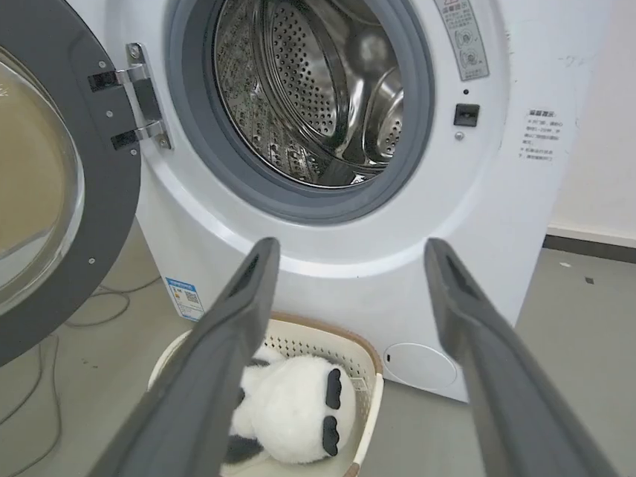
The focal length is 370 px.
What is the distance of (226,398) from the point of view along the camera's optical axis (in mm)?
73

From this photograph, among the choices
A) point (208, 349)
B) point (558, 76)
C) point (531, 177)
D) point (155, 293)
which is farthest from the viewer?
point (155, 293)

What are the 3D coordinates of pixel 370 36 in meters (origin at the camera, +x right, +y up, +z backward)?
(0.101, 0.393, -0.688)

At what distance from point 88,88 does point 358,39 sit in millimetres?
492

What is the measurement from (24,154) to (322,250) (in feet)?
1.191

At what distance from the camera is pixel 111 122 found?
46.2cm

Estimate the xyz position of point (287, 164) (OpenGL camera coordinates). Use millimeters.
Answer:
(-66, 160, -790)

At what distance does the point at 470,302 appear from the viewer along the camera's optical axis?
0.275 feet

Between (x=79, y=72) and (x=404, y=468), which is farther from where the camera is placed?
(x=404, y=468)

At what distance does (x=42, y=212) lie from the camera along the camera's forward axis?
0.436m

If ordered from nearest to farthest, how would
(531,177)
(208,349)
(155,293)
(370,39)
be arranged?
(208,349)
(531,177)
(370,39)
(155,293)

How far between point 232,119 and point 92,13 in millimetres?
214

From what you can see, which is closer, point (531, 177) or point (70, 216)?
point (531, 177)

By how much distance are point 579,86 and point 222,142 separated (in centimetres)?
44.3

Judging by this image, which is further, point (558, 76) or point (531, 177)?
point (531, 177)

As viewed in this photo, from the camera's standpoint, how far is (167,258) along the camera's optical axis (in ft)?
2.217

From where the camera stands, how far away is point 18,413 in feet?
2.198

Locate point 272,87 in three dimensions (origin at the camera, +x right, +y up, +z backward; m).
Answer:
(-0.105, 0.349, -0.838)

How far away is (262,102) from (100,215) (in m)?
0.458

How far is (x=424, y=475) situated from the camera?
523mm

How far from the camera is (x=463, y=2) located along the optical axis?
298 mm

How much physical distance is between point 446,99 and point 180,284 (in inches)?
22.64

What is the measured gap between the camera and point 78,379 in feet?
2.365
